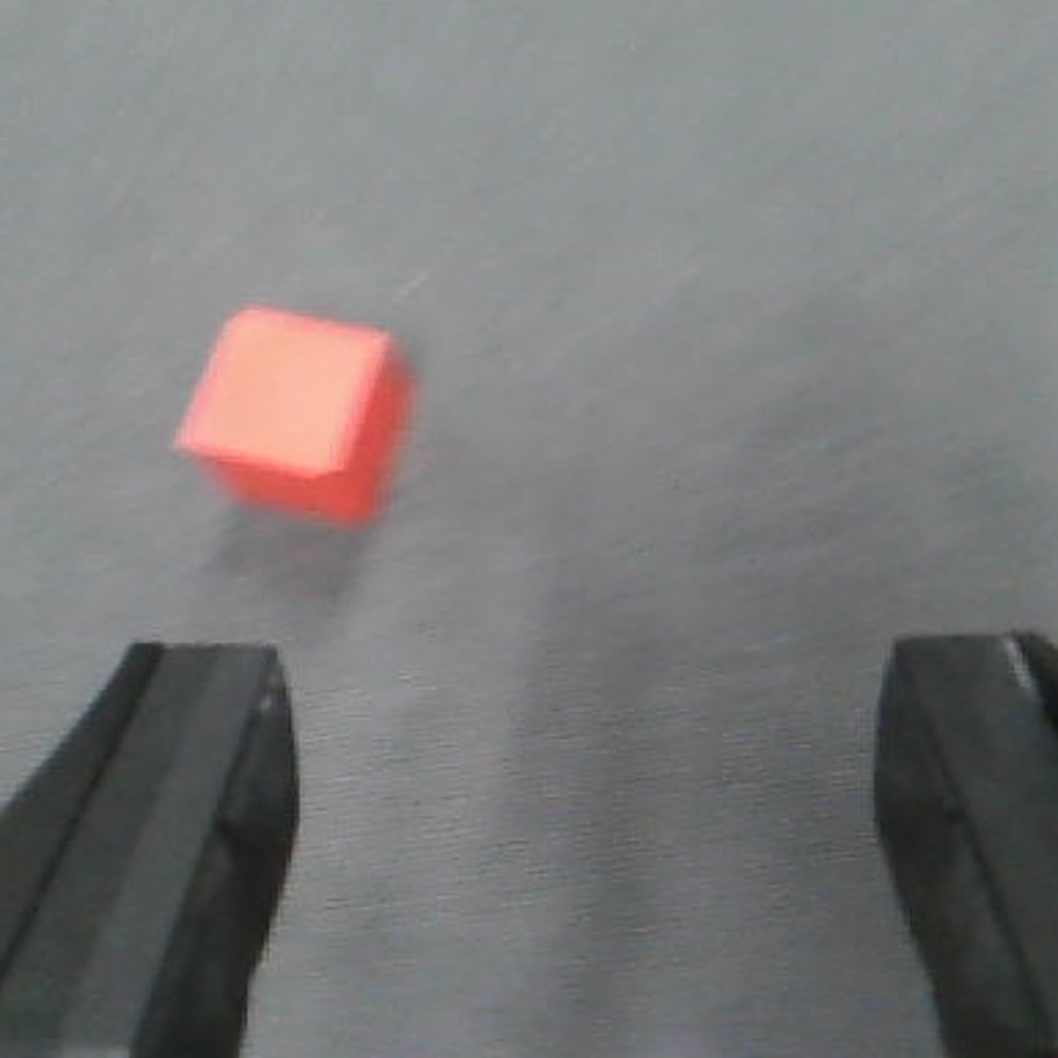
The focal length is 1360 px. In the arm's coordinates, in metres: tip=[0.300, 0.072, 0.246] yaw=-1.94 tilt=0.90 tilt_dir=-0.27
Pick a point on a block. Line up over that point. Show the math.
Block: at (295, 413)
Where the gripper would land: (649, 956)
Error right in the image ≈ -0.076 m
Error up in the image ≈ 0.107 m
Image right, in the arm's axes = (cos(yaw), sin(yaw)) = (cos(-1.94), sin(-1.94)) = (-0.361, -0.933)
Image up, in the arm's axes = (-sin(yaw), cos(yaw)) = (0.933, -0.361)
Move = error right · image right + error up · image up = -0.076 · (-0.361, -0.933) + 0.107 · (0.933, -0.361) = (0.127, 0.032) m
Goal = tip + move = (0.300, 0.072) + (0.127, 0.032) = (0.427, 0.104) m
Distance to move = √(0.127² + 0.032²) = 0.131 m
Lined up already (within 0.02 m)? 0.131 ≥ 0.02, so no
